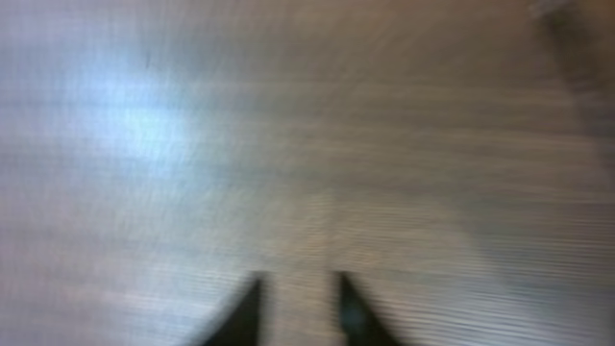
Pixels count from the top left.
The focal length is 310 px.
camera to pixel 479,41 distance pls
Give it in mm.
Estimated at 177 mm.

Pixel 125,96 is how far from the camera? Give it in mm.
Looks like 220 mm.

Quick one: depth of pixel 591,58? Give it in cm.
It's roughly 16.8 cm from the lens.

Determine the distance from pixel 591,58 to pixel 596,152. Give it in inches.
Best guess: 2.0 in.

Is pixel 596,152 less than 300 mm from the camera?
Yes

